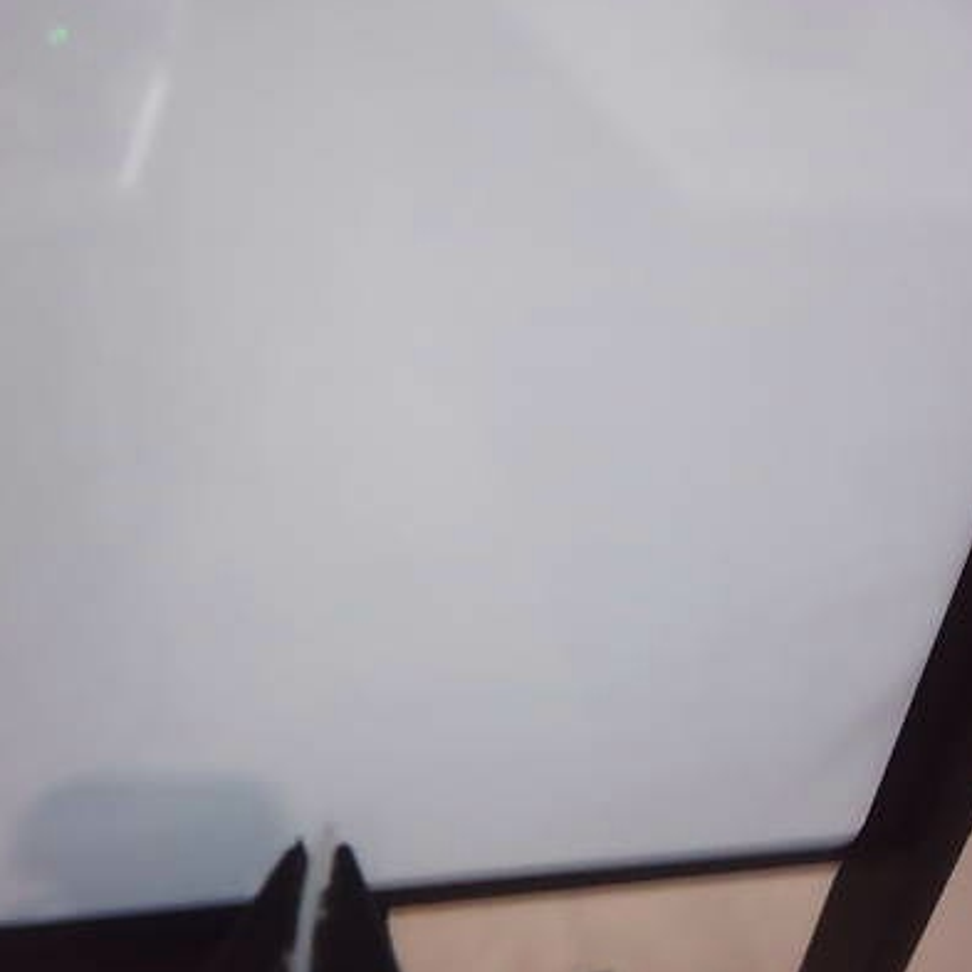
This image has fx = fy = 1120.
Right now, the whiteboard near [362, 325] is 21.3 cm from the gripper tips.
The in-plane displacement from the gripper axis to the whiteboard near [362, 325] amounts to 1.3 cm to the left and 5.3 cm down.
